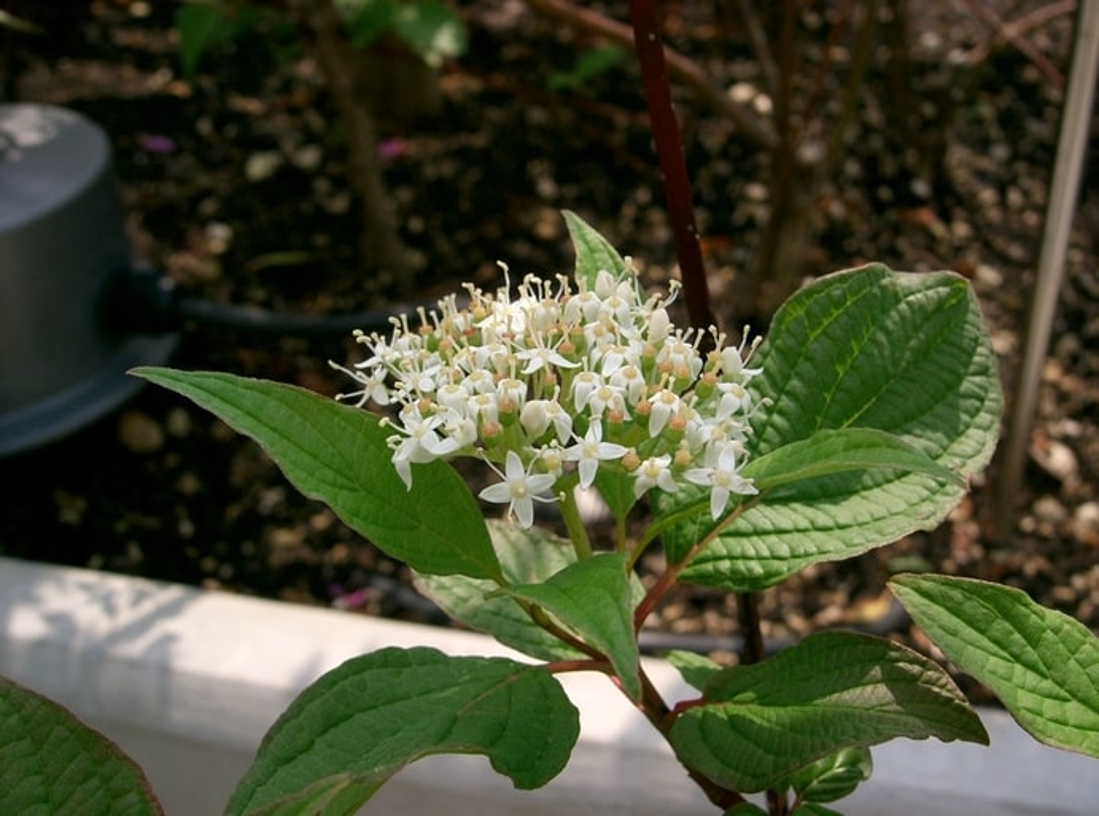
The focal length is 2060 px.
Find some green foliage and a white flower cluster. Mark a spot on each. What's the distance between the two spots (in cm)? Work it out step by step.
Green foliage: pixel (350, 470), depth ≈ 25.4 cm
White flower cluster: pixel (562, 392), depth ≈ 27.0 cm
Gap in the image plane ≈ 2.8 cm
Depth gap = 27.0 - 25.4 = 1.6 cm
Total distance = √(gap in the image plane² + depth gap²) = √(2.8² + 1.6²) = 3.2 cm
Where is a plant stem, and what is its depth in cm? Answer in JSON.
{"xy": [574, 525], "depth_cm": 26.8}
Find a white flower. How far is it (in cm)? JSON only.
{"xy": [517, 489], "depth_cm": 25.7}
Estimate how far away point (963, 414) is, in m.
0.271
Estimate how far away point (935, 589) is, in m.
0.248
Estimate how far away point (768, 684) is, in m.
0.263
